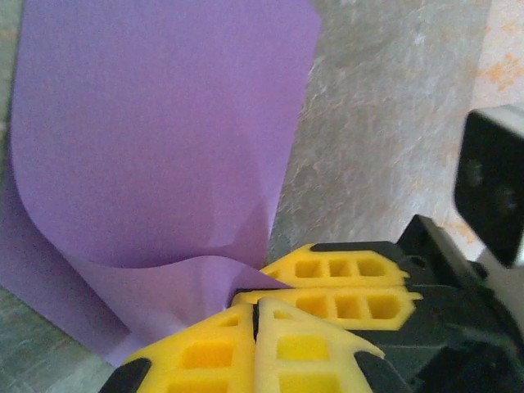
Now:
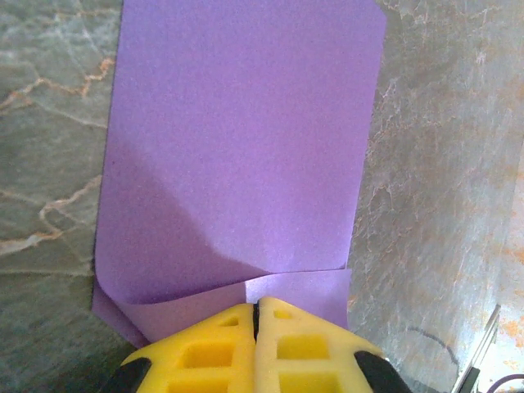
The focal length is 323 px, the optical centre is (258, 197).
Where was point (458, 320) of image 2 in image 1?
hidden
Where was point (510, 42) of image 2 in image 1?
[452, 25]
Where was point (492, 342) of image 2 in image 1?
hidden
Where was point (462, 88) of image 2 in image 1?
[398, 68]
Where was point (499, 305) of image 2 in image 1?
hidden
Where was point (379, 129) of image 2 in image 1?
[302, 108]
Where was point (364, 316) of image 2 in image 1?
hidden
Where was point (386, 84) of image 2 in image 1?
[310, 63]
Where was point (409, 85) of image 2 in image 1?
[337, 65]
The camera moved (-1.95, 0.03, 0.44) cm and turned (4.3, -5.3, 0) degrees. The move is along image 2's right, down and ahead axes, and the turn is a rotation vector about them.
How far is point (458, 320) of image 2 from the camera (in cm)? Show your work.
In image 1: hidden, so can't triangulate
Depth ≈ 32.5 cm
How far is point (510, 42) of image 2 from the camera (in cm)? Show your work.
In image 1: (452, 25)
Lens distortion: small
Without the rotation = (452, 25) rotated by (-4.3, 5.3, 0) degrees = (487, 46)
Shift in x = 487 − 510 = -23 px
Pixels from centre = 487 − 258 = 229 px
Depth = (focal length × move right − pixels from centre × move ahead) ÷ shift = (323 × (-1.95) − 229 × 0.44) ÷ (-23) = (-629.85 − 100.76) ÷ (-23) = -730.61 ÷ (-23) = 31.8 cm
